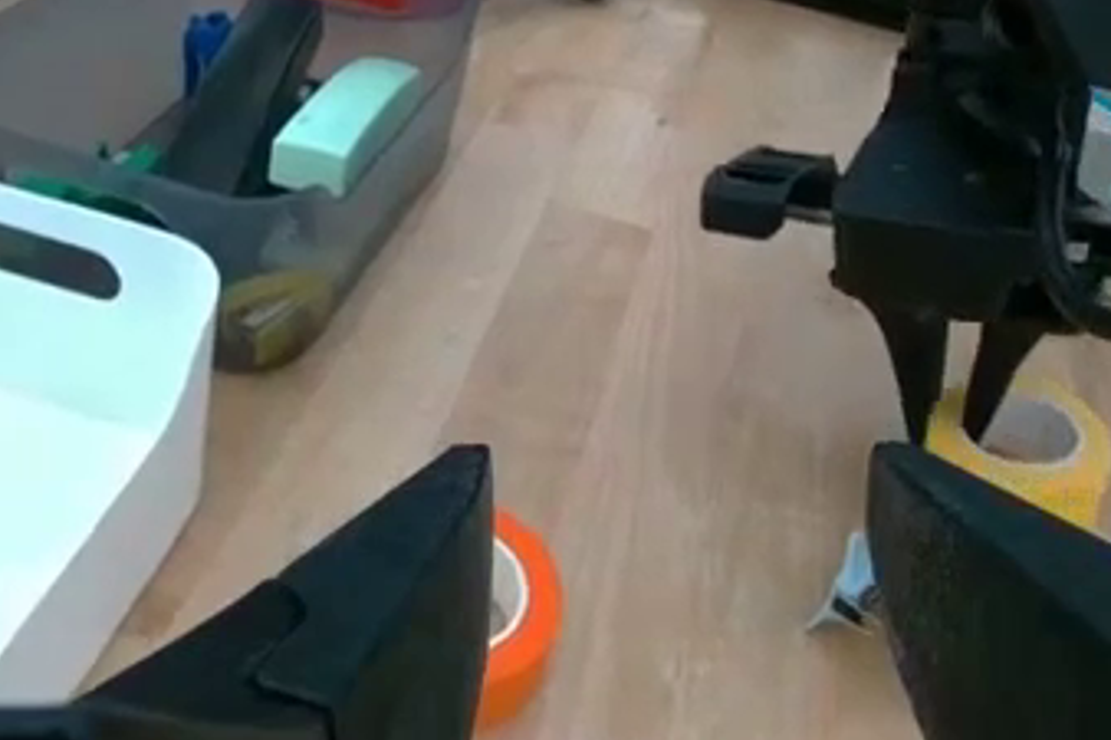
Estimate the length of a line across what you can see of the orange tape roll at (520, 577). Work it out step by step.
True size ≈ 5.0 cm
Edge pixels: (515, 715), (530, 531)
Apparent size = sqrt((530 - 515)^2 + (715 - 531)^2) = 185 px
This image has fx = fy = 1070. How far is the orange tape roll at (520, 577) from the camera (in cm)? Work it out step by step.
Distance = focal length * true size / apparent size = 1070 * 5.0 / 185 = 28.9 cm
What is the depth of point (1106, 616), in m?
0.07
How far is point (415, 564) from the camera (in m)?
0.08
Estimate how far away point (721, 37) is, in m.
0.63
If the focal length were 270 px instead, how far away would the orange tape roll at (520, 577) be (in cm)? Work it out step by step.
Distance = focal length * true size / apparent size = 270 * 5.0 / 185 = 7.3 cm
